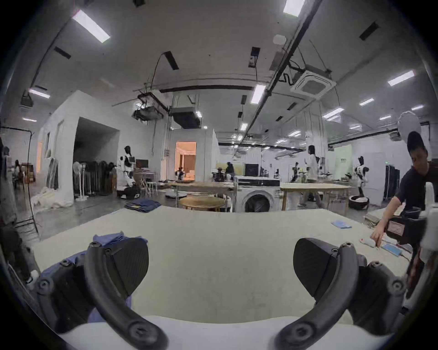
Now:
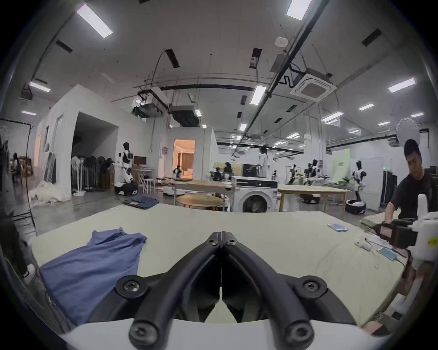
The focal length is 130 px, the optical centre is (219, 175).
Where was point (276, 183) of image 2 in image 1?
[278, 182]
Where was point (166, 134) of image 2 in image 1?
[168, 137]
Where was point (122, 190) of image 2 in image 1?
[124, 194]
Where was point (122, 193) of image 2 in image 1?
[124, 196]
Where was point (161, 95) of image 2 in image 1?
[161, 98]
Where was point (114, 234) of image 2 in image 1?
[115, 238]
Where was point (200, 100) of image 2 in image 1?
[200, 101]
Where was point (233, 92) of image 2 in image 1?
[233, 92]
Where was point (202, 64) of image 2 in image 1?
[200, 65]
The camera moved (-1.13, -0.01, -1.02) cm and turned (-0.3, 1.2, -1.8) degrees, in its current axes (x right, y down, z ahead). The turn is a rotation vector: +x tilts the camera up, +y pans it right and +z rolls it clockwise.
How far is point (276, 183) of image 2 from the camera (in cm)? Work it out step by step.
Same point in image 1: (278, 182)
Lens distortion: too large to triangulate
Depth ≈ 163.4 cm
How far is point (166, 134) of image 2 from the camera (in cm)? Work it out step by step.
Same point in image 1: (168, 137)
Lens distortion: small
With the camera's turn undone = (168, 137) rotated by (0.3, -1.2, 1.8) degrees = (166, 134)
Shift in x = 166 - 166 = 0 px, too small to triangulate
Depth ≈ 624.3 cm
